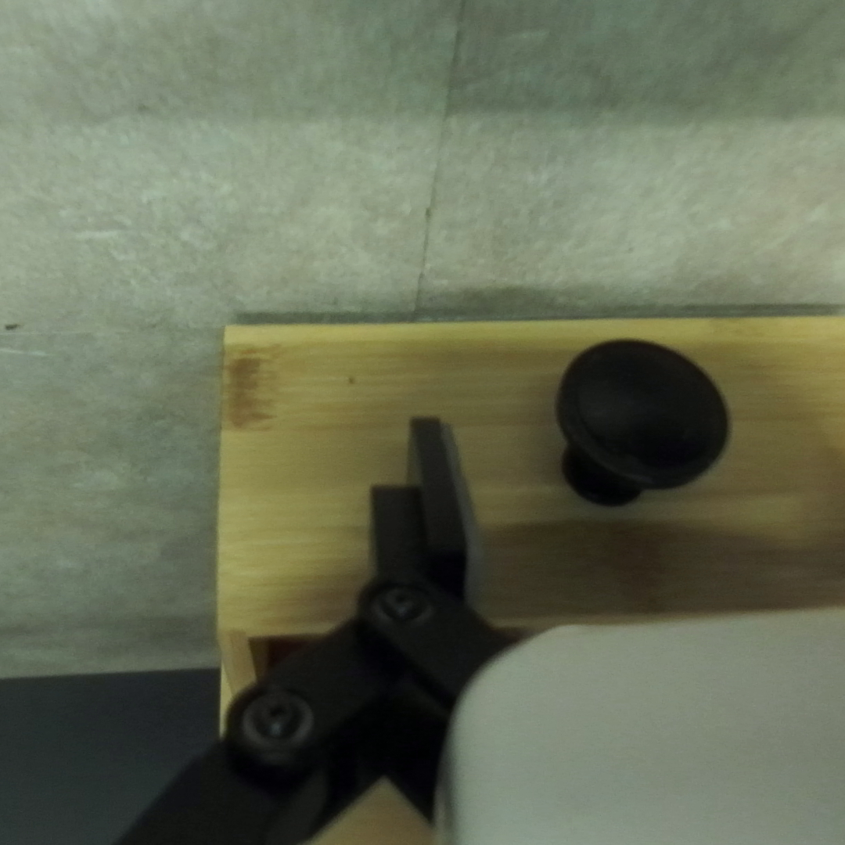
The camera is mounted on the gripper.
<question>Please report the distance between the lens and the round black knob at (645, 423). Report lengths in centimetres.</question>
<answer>The camera is 15.9 centimetres from the round black knob at (645, 423).</answer>
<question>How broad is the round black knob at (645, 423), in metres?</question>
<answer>It measures about 0.031 metres.</answer>
